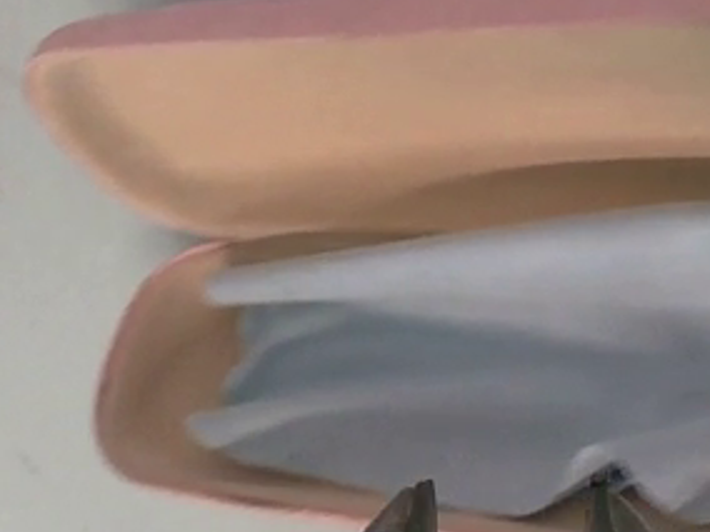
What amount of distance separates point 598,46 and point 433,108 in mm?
39

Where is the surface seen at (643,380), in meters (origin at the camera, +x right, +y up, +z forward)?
(0.057, -0.022, 0.204)

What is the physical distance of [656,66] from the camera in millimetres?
181

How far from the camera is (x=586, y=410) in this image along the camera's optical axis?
0.682ft

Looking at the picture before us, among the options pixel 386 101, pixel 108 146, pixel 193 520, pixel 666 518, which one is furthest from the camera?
pixel 193 520

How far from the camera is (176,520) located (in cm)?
30.7

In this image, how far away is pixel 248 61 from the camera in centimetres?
21.4

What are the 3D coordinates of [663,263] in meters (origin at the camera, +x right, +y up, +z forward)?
(0.059, 0.001, 0.199)

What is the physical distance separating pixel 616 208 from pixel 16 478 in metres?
0.212

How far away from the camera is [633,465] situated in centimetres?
19.6

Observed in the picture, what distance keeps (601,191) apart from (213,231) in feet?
0.305

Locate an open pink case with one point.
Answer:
(451, 101)

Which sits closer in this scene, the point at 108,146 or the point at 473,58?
the point at 473,58

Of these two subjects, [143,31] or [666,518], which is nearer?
[666,518]

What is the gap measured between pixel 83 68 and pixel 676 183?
0.118 meters

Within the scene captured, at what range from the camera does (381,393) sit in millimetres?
230

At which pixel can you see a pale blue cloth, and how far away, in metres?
[526,353], 0.219 metres

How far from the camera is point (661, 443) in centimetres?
19.6

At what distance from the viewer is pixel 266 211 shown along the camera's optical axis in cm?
24.9
